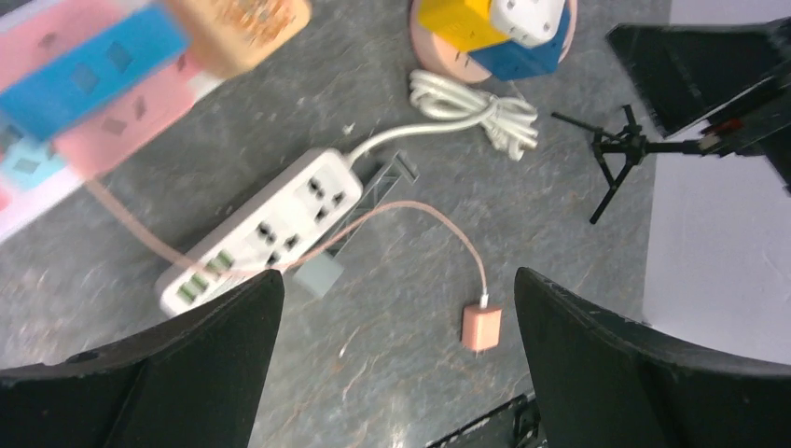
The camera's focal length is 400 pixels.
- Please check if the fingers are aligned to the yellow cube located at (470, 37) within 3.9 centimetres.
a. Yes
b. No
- b. No
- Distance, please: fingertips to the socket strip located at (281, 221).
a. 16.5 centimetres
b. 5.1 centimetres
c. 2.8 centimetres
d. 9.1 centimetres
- a. 16.5 centimetres
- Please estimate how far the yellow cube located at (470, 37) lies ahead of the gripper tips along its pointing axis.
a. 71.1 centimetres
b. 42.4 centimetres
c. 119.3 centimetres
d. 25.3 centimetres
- d. 25.3 centimetres
